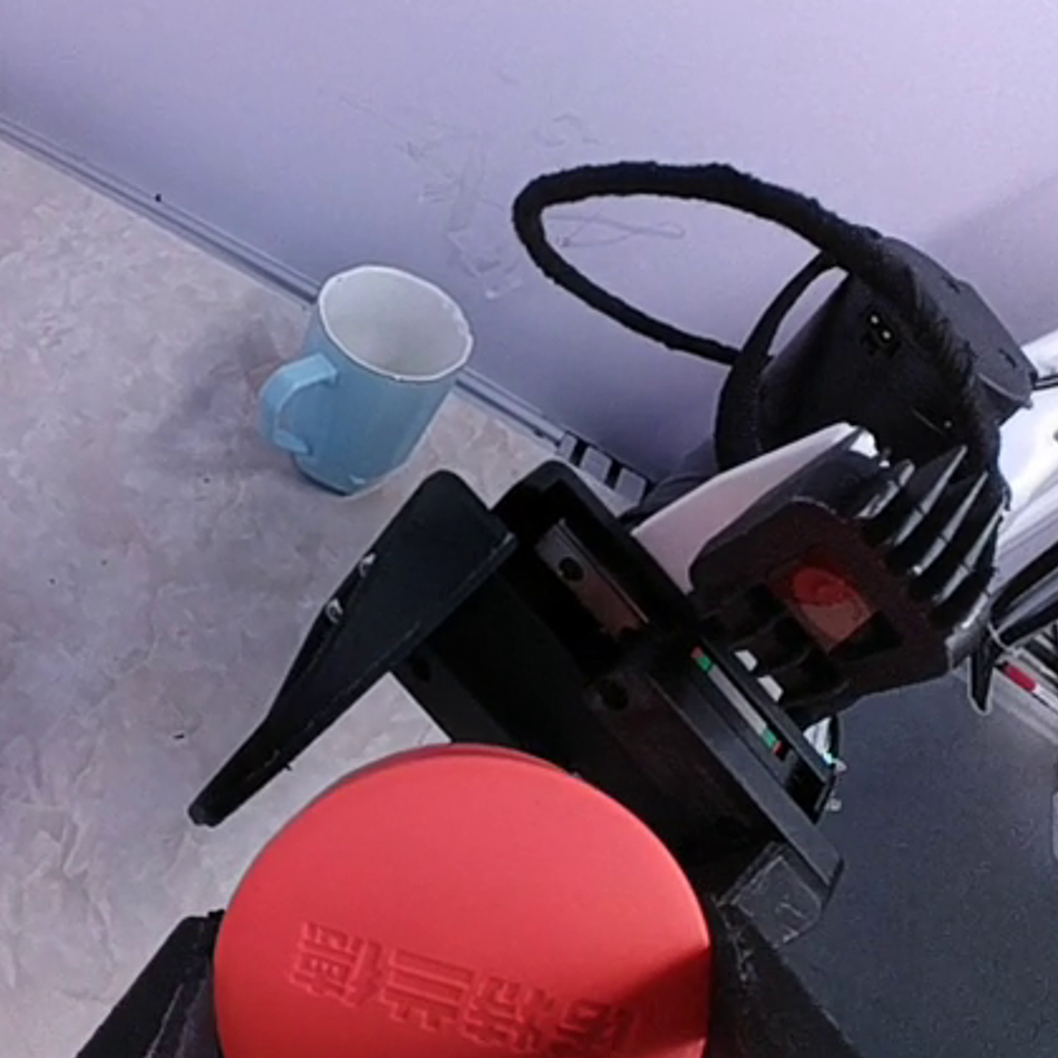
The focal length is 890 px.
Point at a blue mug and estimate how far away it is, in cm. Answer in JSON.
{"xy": [353, 404], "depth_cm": 43.7}
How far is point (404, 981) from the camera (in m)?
0.079
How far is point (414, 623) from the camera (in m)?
0.163
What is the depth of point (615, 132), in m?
0.517
